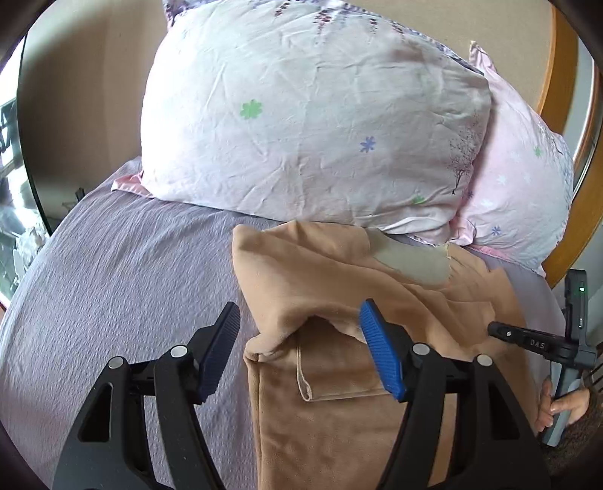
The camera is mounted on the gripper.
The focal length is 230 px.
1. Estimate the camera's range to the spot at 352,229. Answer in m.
0.312
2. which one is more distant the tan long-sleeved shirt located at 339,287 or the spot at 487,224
spot at 487,224
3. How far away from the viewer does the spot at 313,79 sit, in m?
0.209
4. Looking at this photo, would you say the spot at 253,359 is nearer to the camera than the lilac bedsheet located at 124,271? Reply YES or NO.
YES.
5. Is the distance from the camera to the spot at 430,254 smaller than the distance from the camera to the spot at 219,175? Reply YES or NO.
NO.
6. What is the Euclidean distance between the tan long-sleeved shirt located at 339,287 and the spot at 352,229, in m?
0.112
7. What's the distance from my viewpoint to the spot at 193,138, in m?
0.236
